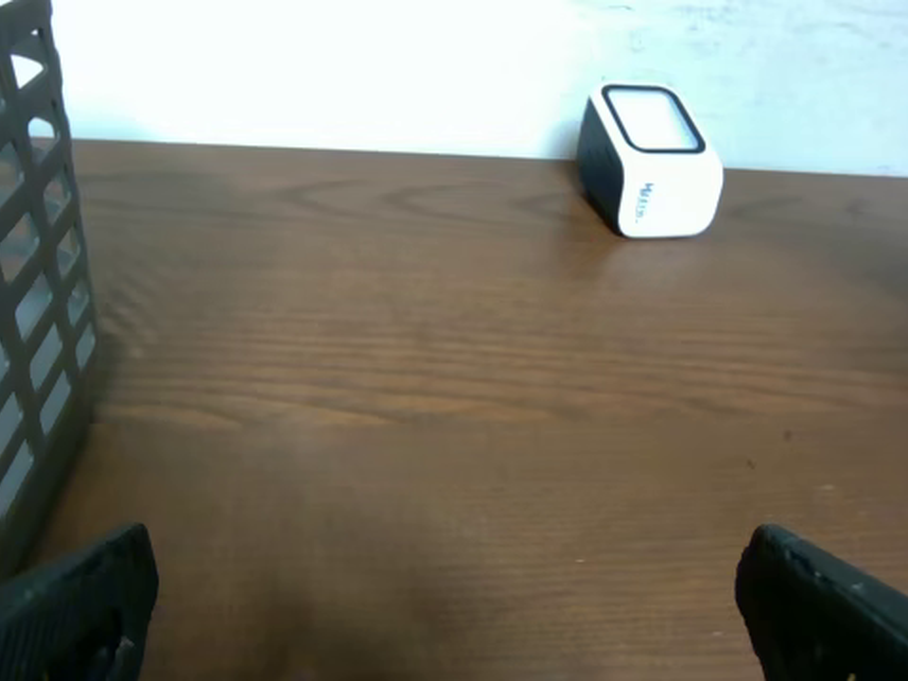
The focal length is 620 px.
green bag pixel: Not in the image.
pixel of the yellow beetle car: Yellow beetle car not visible.
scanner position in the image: [651, 161]
